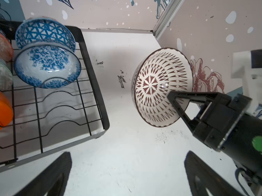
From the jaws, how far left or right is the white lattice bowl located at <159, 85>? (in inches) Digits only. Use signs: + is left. -2.6
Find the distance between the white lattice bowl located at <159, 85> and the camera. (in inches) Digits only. 8.9
